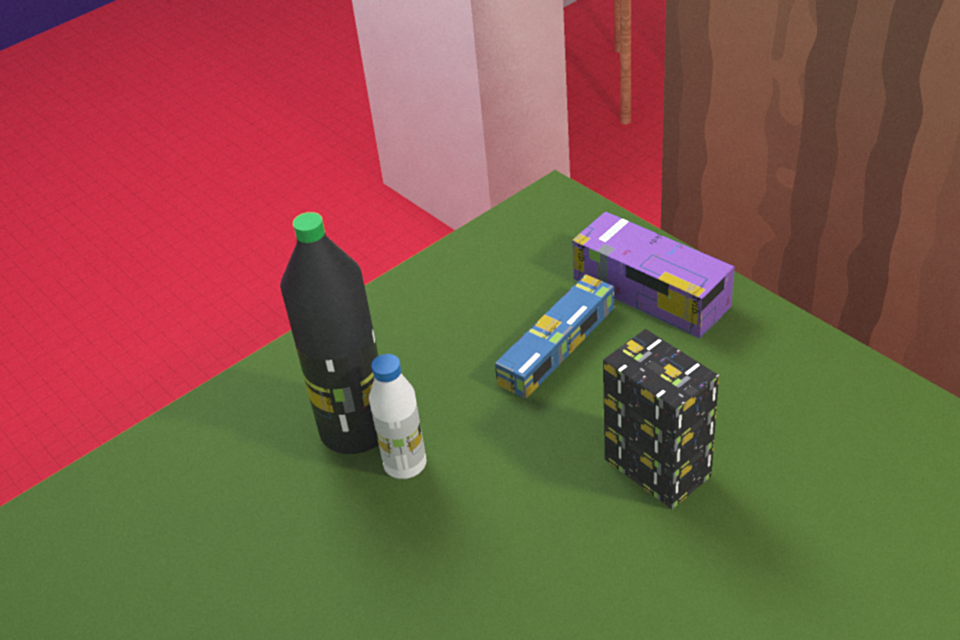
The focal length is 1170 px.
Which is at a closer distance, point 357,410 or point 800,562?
point 800,562

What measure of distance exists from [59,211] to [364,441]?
80.45 inches

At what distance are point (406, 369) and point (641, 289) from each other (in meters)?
0.31

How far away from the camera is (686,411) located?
3.882ft

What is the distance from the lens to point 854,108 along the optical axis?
158.7 cm

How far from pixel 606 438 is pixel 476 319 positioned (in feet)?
0.97

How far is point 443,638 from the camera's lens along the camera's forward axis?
118.1cm

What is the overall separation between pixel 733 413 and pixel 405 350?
1.366ft

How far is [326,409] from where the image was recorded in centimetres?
132.6

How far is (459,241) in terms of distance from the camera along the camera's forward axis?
1647 mm

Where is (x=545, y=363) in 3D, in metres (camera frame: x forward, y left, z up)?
(1.419, -0.079, -0.053)

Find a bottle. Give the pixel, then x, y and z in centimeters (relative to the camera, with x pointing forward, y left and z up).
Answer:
(331, 336), at (124.4, 15.8, -1.8)

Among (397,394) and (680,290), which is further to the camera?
(680,290)

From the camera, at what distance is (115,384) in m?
2.60

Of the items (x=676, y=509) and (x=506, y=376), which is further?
(x=506, y=376)

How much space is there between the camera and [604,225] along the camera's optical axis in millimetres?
1536

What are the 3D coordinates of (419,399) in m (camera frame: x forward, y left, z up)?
(1.428, 0.074, -0.097)

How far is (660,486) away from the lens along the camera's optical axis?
4.157ft
